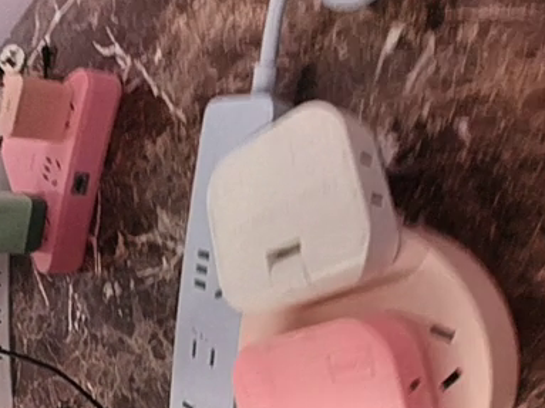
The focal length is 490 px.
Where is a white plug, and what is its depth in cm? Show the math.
Pixel: (300, 206)
Edge pixels: (274, 124), (320, 296)
Size in the image = √((320 - 274)² + (296 - 124)²) = 178 px
True size ≈ 5.7 cm
Distance = focal length × true size / size in the image = 490 × 5.7 / 178 = 15.7 cm
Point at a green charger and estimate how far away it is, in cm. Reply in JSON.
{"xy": [13, 226], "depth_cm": 30.3}
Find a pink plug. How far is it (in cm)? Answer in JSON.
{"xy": [335, 397], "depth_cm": 13.4}
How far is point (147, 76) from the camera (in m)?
0.29
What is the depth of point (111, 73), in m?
0.33
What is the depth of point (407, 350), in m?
0.12
